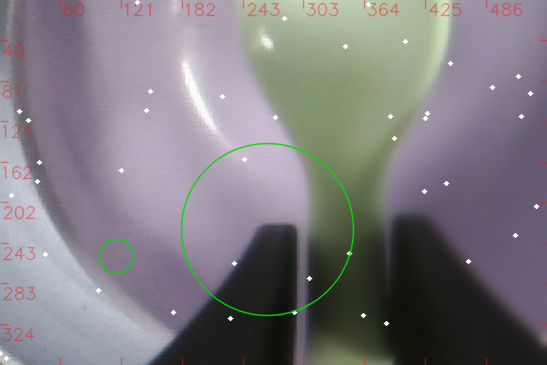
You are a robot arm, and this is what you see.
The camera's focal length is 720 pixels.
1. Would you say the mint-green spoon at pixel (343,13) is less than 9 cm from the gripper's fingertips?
Yes.
